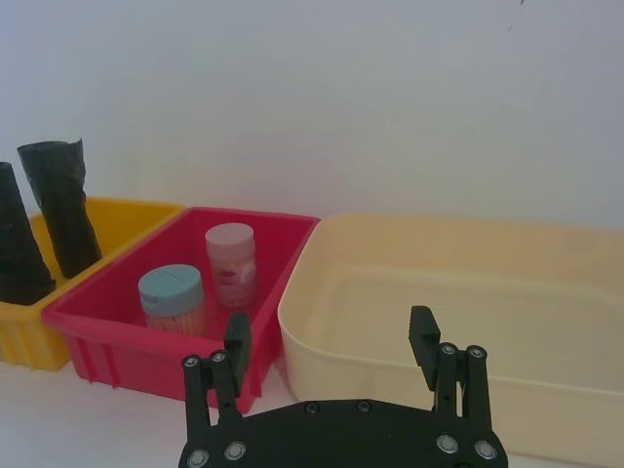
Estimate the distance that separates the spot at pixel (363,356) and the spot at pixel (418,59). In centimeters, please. Roughly 32.0 cm.
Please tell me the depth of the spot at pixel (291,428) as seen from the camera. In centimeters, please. That's 10.8 cm.
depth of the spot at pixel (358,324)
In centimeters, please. The spot at pixel (358,324) sits about 39.6 cm away.
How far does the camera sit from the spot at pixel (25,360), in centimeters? Maybe 33.3 cm.
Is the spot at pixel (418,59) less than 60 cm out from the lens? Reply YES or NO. YES
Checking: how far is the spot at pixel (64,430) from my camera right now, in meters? Around 0.289 m.
